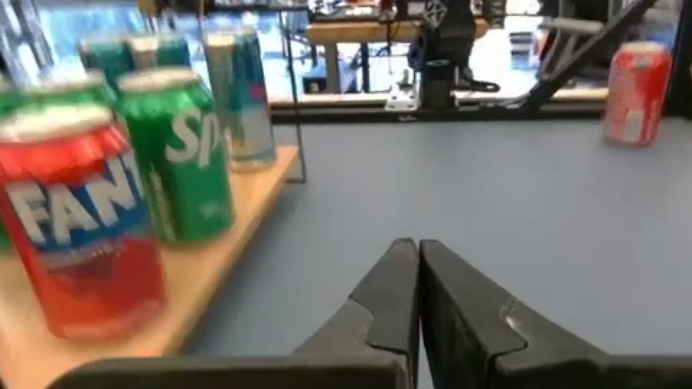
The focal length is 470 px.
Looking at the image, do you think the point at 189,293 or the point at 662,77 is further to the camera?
the point at 662,77

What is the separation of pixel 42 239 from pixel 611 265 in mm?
399

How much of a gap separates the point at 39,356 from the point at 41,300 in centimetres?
3.0

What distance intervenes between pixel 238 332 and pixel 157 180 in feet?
0.397

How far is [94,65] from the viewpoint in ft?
1.426

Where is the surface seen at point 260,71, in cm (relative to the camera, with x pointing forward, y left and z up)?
(46.1, 8.3, 12.1)

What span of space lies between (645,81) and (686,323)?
0.388 metres

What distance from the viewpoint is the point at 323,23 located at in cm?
215.3

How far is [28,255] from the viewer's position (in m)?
0.251

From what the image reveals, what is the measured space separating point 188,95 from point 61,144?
0.329 ft

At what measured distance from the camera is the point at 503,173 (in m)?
0.560

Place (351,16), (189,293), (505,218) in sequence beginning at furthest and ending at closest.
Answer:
(351,16)
(505,218)
(189,293)

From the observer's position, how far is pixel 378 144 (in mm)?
682

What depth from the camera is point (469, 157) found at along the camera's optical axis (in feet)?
2.005

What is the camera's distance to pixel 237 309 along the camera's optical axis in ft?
1.199

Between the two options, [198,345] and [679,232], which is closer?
[198,345]

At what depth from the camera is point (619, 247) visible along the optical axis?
40.0 cm

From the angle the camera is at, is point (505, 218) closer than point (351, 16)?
Yes

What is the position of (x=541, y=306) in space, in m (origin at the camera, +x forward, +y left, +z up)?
(0.339, -0.145, -0.083)

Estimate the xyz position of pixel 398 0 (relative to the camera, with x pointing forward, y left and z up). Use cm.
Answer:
(205.8, -23.8, 87.0)

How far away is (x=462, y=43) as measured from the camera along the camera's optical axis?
666 millimetres

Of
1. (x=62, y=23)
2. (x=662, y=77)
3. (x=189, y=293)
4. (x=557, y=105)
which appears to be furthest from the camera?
(x=62, y=23)

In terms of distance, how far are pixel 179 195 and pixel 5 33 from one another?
4.190 m
